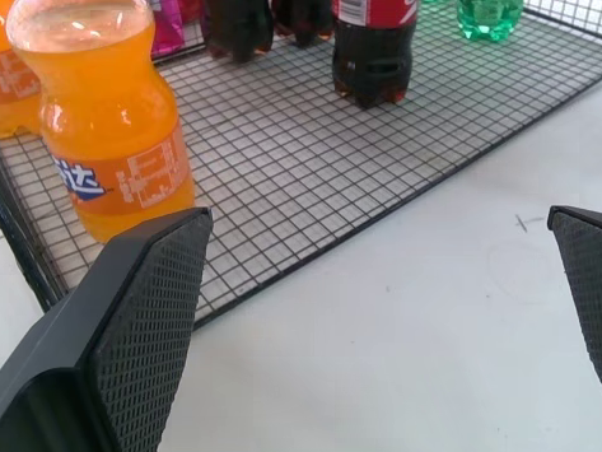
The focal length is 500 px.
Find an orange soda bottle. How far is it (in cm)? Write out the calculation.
Location: (78, 26)
Opposite edges: (42, 83), (150, 46)
Size in the image = √((150 - 42)² + (83 - 46)²) = 114 px
Physical size ≈ 4.7 cm
Distance = focal length · physical size / size in the image = 500 · 4.7 / 114 = 20.6 cm
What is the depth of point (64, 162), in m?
0.229
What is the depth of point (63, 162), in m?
0.229
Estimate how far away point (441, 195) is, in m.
0.301
